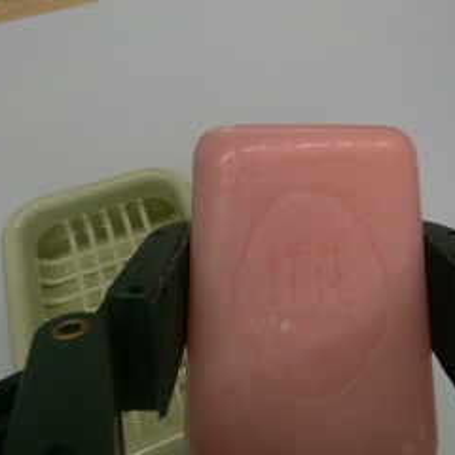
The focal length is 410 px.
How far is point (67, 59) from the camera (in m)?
0.284
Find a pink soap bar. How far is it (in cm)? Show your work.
Position in the image: (311, 383)
Opposite edges: (190, 291), (425, 291)
Apparent span = 425 - 190 = 235 px
True span ≈ 4.8 cm
Depth = focal length × true span / apparent span = 410 × 4.8 / 235 = 8.4 cm
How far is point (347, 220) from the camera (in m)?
0.083
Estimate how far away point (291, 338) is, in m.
0.079
